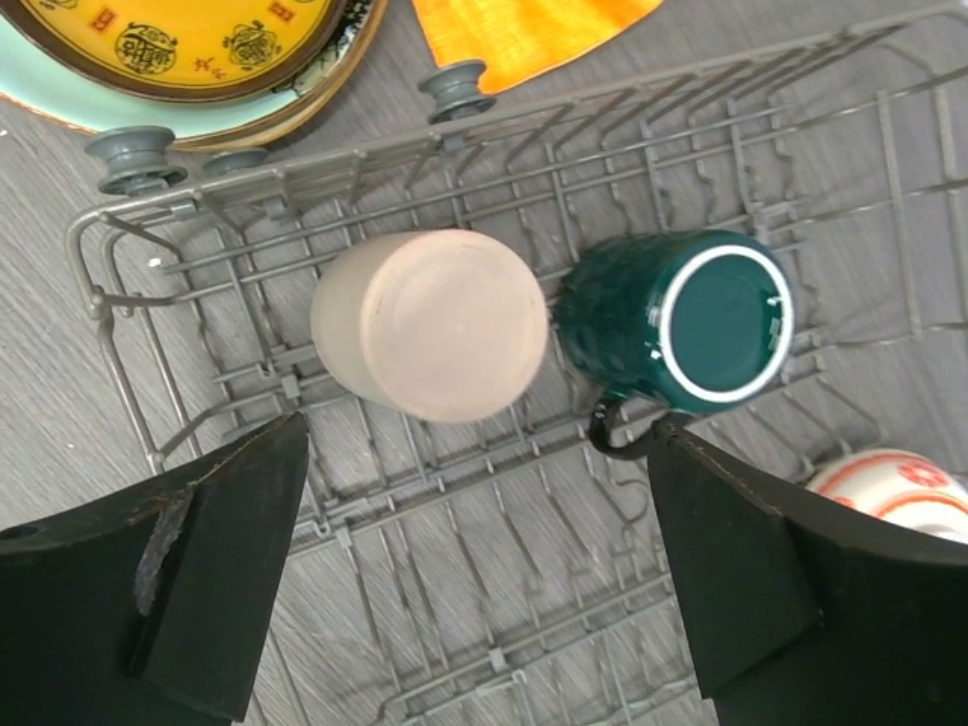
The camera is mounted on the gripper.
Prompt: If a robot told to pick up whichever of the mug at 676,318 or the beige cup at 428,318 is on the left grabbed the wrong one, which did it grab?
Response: The mug

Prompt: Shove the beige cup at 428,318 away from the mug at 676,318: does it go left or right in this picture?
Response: Left

